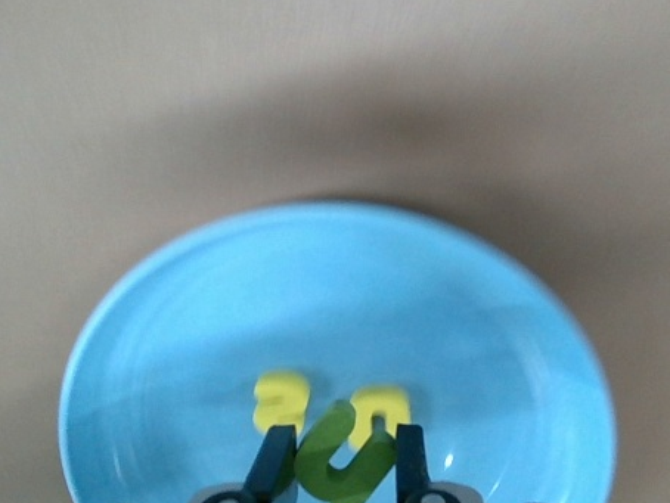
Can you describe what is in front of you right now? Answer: A round blue plate sits on a plain beige-brown surface, with small yellow character-shaped pieces on it. A curved green piece is at my gripper's dark fingertips, above the plate.
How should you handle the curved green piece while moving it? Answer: Keep a steady, moderate grip on its sides so the curved shape doesn't twist or slip out.
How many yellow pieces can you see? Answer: I can see two yellow pieces.
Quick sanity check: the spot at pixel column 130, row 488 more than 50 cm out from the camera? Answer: no
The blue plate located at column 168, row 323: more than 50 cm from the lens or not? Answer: no
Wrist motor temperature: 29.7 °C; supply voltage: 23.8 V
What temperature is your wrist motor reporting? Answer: My wrist motor is reporting 29.7 °C.
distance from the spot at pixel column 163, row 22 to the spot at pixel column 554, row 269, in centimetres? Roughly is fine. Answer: 16 cm
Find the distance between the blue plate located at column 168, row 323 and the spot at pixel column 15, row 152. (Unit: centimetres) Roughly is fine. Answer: 8 cm
